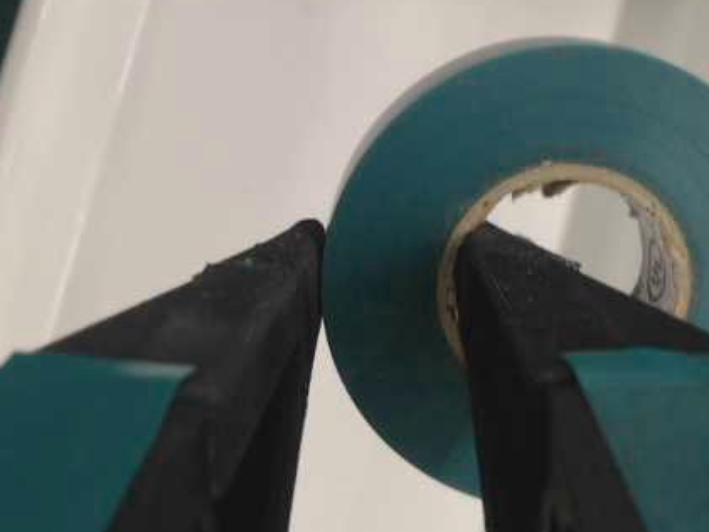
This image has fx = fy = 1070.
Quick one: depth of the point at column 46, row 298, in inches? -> Approximately 14.5 inches.
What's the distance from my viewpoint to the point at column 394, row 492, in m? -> 0.365 meters, roughly.
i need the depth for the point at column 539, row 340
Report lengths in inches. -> I'd say 4.5 inches.
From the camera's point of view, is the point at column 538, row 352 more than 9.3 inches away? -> No
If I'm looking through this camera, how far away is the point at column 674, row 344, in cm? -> It's roughly 10.8 centimeters from the lens.
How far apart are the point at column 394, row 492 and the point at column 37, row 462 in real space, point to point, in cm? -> The distance is about 28.1 centimeters.
